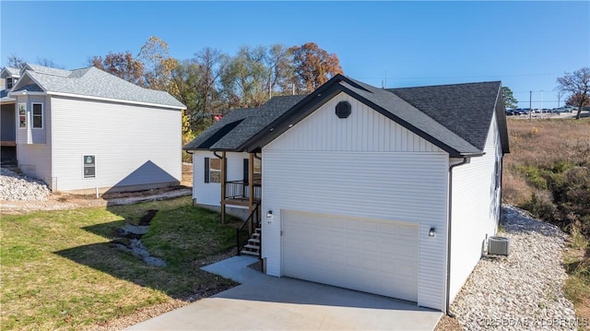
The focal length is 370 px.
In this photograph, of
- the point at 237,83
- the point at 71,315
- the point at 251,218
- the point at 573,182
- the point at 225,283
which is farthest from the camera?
the point at 237,83

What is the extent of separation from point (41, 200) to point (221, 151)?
393 inches

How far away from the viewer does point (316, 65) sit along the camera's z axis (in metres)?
45.1

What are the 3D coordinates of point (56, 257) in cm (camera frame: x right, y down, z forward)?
(-717, 277, 1119)

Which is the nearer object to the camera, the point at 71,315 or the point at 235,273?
the point at 71,315

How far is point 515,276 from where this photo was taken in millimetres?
10758

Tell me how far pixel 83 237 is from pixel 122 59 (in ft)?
107

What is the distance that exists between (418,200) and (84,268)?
9.31 meters

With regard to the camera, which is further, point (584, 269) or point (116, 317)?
point (584, 269)

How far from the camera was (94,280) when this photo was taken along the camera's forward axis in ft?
32.0

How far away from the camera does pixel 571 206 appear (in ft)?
60.7

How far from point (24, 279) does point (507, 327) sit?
11390mm

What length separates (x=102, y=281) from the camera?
9.74 metres

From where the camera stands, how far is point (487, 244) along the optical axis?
1323 centimetres

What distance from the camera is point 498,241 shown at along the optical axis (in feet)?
41.3

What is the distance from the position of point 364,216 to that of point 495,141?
824 centimetres

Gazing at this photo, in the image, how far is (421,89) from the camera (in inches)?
553

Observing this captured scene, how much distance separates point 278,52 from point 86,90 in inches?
1038

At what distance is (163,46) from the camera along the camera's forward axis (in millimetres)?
40406

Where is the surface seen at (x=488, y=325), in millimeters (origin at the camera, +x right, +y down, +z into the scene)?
(4072, 3363, 7844)

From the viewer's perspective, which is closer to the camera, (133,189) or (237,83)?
(133,189)

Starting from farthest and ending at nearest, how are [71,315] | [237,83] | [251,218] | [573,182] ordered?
[237,83] > [573,182] > [251,218] > [71,315]

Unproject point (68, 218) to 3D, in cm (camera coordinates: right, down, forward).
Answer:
(-946, 223, 1555)
